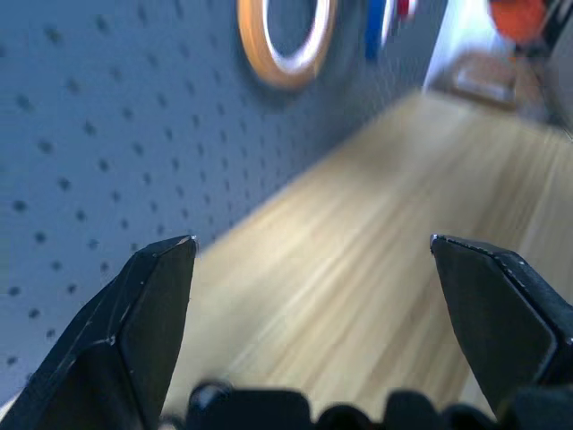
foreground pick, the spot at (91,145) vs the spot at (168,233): the spot at (91,145)
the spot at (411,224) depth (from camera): 0.373 m
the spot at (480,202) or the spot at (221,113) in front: the spot at (221,113)
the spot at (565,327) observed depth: 0.061 m
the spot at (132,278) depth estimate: 0.073 m
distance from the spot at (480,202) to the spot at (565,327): 0.389 m
